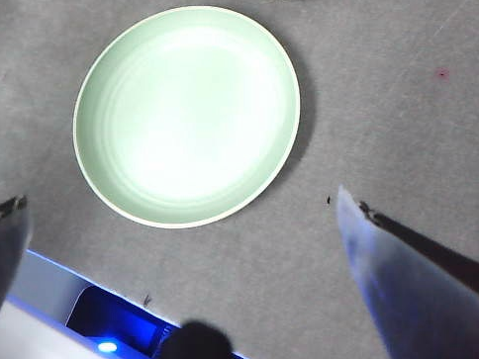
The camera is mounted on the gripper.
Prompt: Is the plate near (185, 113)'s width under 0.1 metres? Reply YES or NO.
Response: NO

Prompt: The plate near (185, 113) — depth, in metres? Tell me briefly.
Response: Relative to the camera, the plate near (185, 113) sits at a depth of 0.397 metres.

